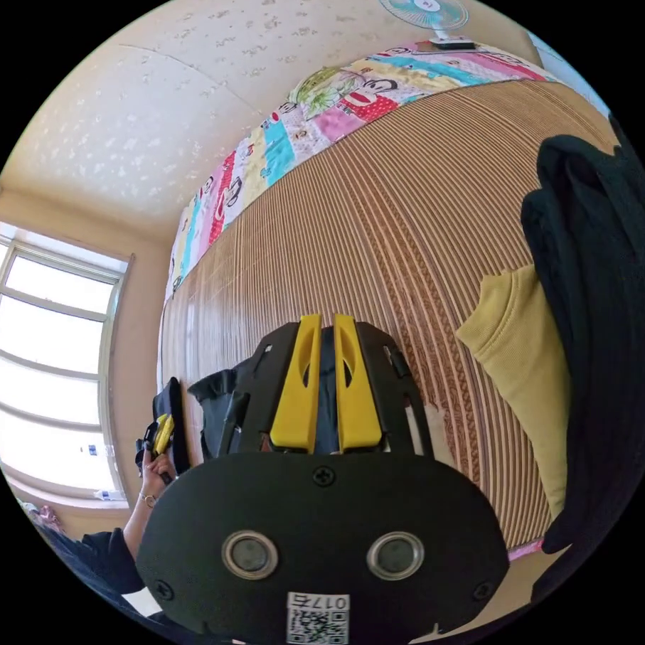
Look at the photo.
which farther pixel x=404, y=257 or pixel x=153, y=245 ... pixel x=153, y=245
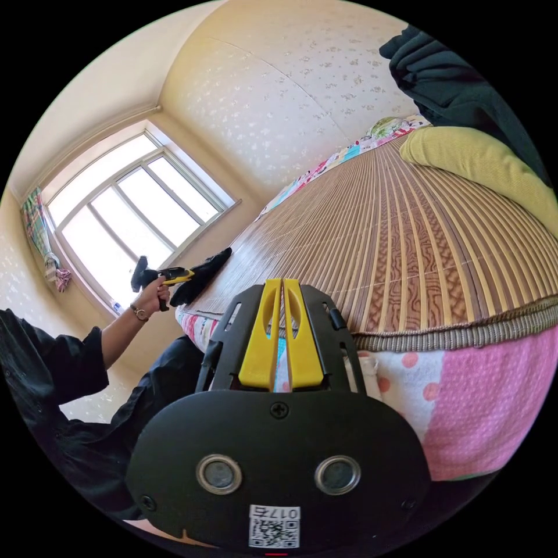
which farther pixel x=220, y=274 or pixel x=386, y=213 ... pixel x=220, y=274
